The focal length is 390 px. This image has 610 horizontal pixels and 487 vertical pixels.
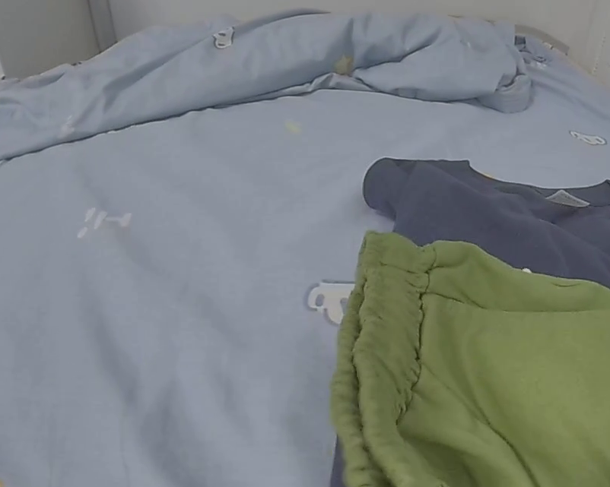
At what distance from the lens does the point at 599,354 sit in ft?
0.365

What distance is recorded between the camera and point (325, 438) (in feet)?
0.552

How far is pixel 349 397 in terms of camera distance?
0.372ft

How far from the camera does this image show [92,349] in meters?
0.230

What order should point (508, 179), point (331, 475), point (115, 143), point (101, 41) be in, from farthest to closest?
point (101, 41) > point (115, 143) > point (508, 179) > point (331, 475)

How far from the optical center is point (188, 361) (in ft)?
0.703

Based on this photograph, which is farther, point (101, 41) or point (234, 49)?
point (101, 41)

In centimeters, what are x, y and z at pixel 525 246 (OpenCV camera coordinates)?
(13.4, -0.3, 22.1)

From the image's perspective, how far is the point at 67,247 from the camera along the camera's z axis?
12.62 inches

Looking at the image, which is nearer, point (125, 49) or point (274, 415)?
point (274, 415)

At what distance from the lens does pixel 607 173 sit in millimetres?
354

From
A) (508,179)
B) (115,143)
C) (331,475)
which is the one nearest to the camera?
(331,475)

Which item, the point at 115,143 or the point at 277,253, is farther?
the point at 115,143

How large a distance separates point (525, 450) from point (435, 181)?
20.1 cm

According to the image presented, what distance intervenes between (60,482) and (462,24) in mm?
706

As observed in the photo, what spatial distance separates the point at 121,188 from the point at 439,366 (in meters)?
0.352

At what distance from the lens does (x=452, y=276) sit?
16.4 cm

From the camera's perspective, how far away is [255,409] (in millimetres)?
185

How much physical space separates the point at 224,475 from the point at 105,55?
2.498ft

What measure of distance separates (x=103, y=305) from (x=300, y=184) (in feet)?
0.590

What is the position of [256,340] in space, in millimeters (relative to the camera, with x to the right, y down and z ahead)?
(-28, 53, 220)

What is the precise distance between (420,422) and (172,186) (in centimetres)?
31.9

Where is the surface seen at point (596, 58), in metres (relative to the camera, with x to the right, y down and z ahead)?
(0.600, -0.450, 0.707)
